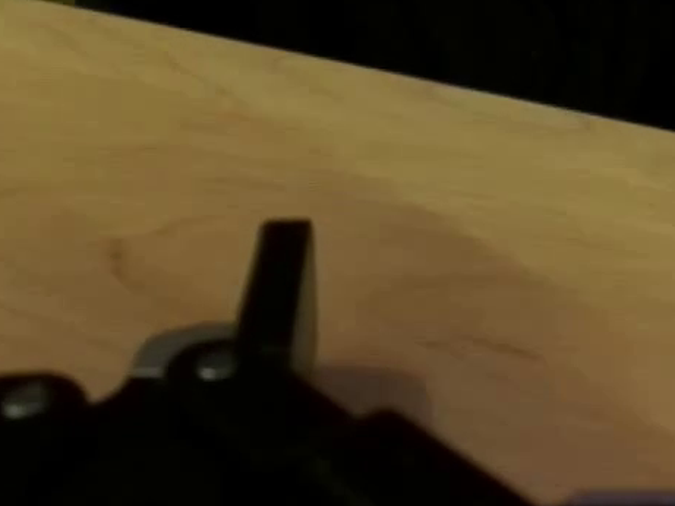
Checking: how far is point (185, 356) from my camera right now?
Around 11.8 centimeters.
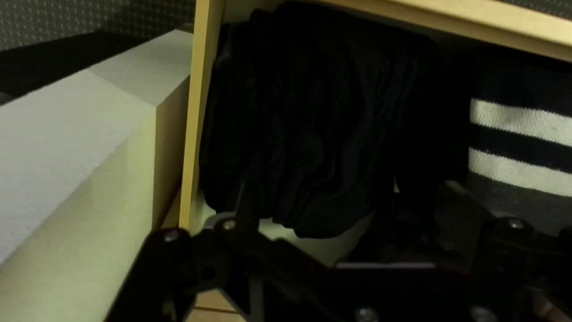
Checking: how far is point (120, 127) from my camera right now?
Around 33.2 centimeters.
